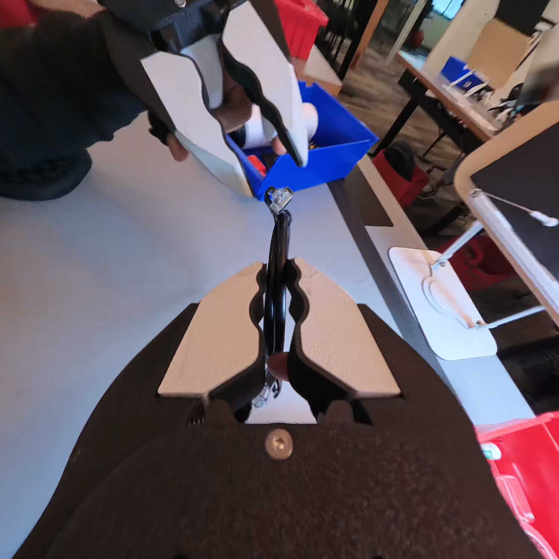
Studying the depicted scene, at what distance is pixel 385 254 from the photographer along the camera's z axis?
0.468 metres

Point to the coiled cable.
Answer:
(277, 302)

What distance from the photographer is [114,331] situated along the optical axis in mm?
251

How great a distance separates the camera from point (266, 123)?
0.186m

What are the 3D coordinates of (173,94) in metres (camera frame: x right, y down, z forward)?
(-0.061, -0.106, 0.134)

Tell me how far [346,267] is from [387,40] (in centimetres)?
708.8

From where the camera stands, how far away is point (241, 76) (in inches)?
5.72

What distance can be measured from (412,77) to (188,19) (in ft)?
7.605

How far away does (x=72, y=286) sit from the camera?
10.20 inches

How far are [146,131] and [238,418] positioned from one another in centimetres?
48.8

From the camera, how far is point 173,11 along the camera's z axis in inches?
5.06

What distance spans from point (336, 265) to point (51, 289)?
380mm

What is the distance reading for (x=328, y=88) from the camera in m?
0.730

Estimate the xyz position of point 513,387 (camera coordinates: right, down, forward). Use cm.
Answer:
(39.6, 18.3, 39.7)

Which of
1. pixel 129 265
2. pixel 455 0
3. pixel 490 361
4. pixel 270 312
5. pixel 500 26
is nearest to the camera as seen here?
pixel 270 312

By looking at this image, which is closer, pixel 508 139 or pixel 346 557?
pixel 346 557

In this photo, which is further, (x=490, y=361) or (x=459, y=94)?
(x=459, y=94)

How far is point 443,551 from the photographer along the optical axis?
3.7 cm
